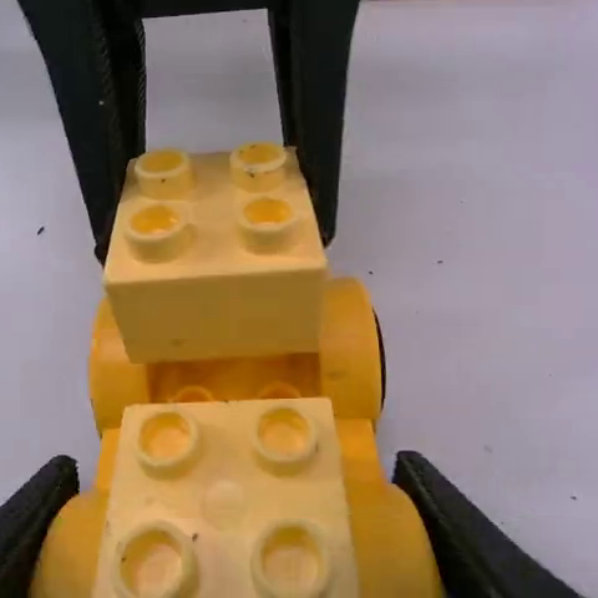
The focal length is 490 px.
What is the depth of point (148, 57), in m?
0.271
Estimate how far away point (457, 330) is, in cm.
13.1
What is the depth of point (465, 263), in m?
0.148
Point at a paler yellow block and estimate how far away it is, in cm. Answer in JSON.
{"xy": [216, 270], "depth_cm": 7.5}
